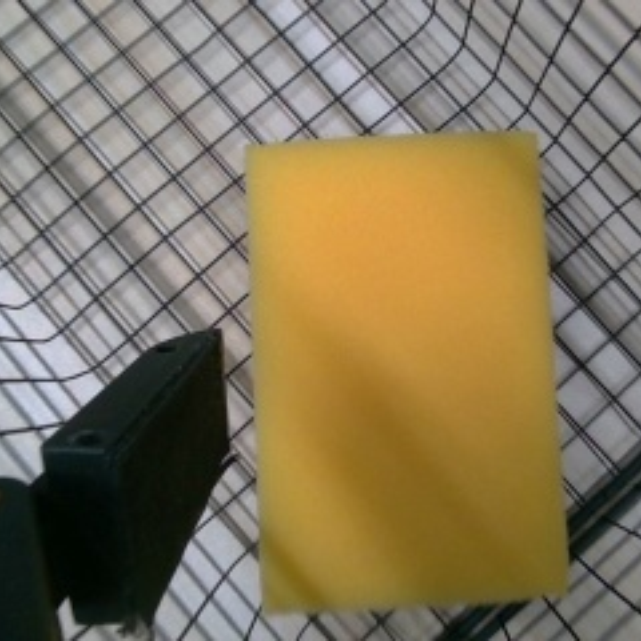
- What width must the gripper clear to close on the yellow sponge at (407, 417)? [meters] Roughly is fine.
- 0.07 m
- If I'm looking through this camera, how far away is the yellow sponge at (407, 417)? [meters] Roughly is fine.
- 0.13 m
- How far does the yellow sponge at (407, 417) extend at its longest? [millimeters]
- 105 mm
